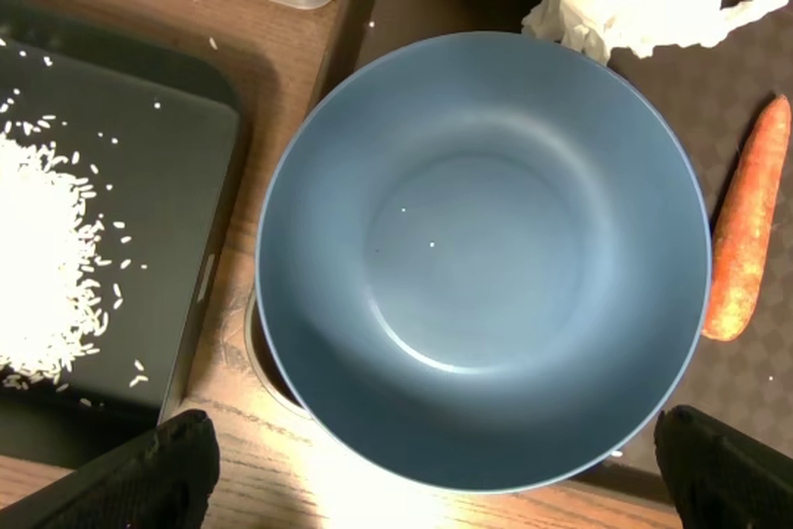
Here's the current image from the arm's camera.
If the black tray at pixel (171,163) stays put, which way does the large dark-blue bowl at pixel (483,244) go to reach it, right or left?
Left

The black tray at pixel (171,163) is the destination. Which way should the white tissue be pushed: left or right?
Left

what sideways direction should the carrot move in to be centred in the image horizontally?
Left

